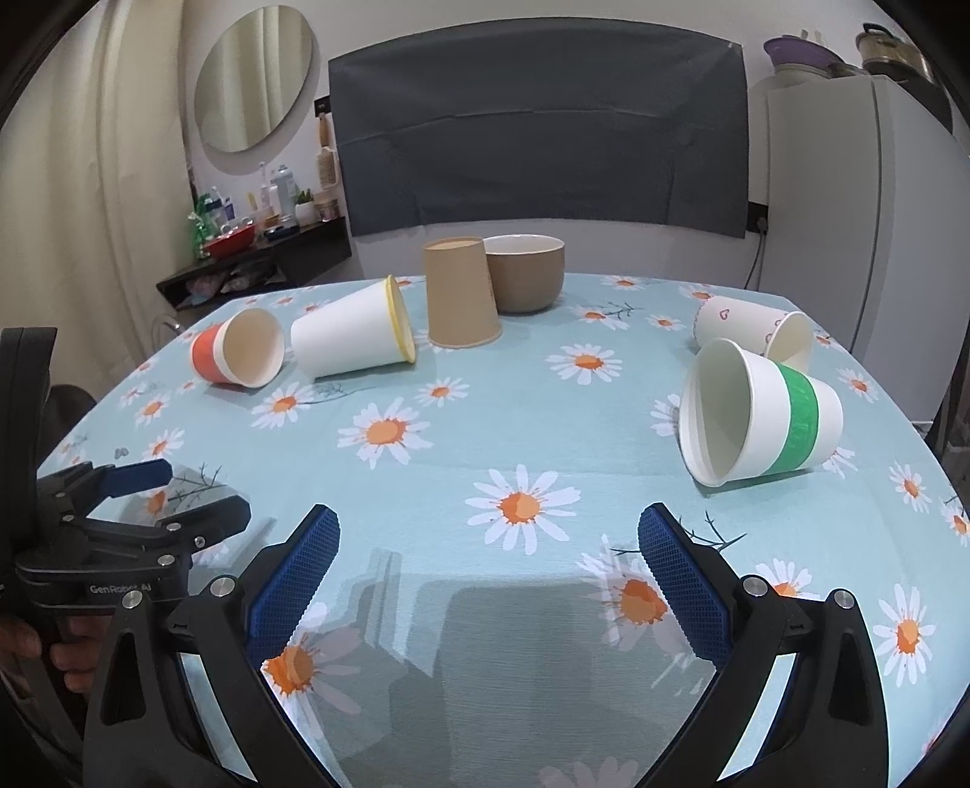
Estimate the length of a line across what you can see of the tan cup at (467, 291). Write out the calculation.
True size ~ 5.6 cm
Opposite edges: (426, 294), (492, 290)
Size in the image = sqrt((492 - 426)**2 + (294 - 290)**2) = 66 px
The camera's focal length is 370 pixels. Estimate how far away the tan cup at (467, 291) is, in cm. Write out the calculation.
Distance from the camera = focal length * true size / size in the image = 370 * 5.6 / 66 = 31.4 cm
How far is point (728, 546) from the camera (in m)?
0.141
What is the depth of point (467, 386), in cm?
26.9
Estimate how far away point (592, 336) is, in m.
0.323
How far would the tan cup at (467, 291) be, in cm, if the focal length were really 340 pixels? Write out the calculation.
Distance from the camera = focal length * true size / size in the image = 340 * 5.6 / 66 = 28.8 cm
